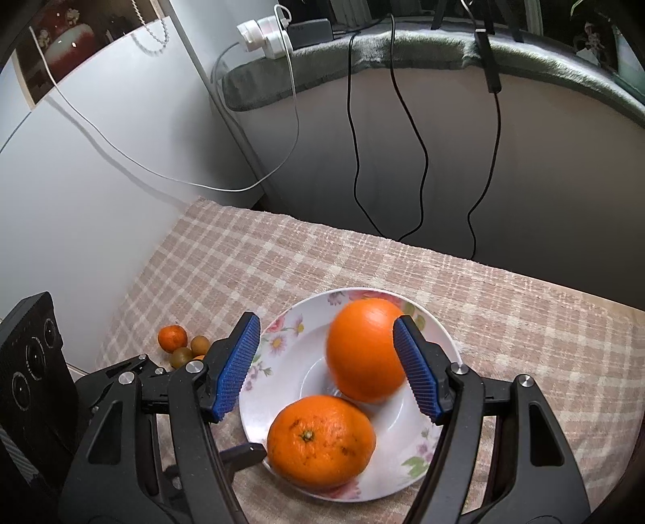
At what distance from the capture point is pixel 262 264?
30.3cm

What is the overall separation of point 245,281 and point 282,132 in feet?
0.92

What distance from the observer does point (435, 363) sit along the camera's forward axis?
7.7 cm

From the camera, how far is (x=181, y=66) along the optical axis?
0.32m

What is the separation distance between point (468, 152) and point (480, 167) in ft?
0.08

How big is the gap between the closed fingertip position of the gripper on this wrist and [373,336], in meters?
0.04

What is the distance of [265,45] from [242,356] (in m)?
0.38

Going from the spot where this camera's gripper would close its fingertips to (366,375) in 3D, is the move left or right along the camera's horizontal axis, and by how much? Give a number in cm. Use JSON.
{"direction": "right", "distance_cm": 2.7}

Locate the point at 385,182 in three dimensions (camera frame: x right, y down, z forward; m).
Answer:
(0.098, -0.115, 0.378)

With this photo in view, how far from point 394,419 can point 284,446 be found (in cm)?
9.0

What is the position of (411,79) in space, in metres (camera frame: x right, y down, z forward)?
(0.101, -0.202, 0.221)

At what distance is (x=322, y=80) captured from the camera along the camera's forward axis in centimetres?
27.9

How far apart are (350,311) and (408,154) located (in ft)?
0.81

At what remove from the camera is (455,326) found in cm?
19.7

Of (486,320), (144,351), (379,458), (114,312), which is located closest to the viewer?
(379,458)

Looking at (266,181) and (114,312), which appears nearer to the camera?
(114,312)

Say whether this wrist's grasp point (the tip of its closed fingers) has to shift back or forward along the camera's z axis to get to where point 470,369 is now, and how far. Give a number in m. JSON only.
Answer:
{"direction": "back", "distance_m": 0.059}

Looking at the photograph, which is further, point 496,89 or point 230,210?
point 230,210

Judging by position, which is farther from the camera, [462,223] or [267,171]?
[267,171]

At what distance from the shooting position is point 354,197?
0.44 meters

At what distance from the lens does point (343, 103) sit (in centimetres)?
29.8

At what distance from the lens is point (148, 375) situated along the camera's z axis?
129 millimetres

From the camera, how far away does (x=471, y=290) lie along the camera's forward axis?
210mm

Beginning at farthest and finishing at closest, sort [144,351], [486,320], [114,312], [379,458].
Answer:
[114,312], [144,351], [486,320], [379,458]

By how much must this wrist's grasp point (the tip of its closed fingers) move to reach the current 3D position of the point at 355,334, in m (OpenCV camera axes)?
(0.019, 0.016, 0.028)

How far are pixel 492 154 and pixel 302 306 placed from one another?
28.2 cm

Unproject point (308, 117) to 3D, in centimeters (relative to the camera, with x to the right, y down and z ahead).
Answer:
(-2.6, -21.8, 35.0)
